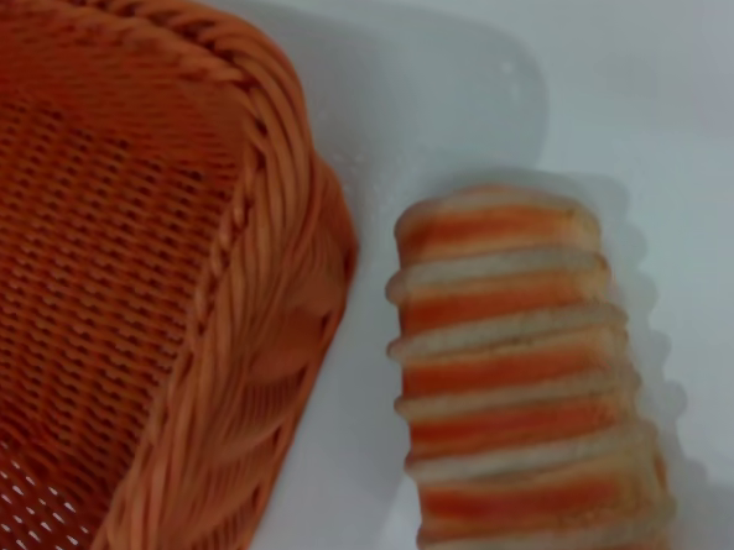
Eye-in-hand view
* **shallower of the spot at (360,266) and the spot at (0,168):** spot at (360,266)
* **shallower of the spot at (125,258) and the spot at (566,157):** spot at (566,157)
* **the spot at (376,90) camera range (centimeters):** 32.1
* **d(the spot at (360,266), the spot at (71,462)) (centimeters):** 15.9
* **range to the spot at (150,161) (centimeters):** 34.9
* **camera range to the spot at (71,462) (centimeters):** 34.3
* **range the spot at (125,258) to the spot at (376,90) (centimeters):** 13.8
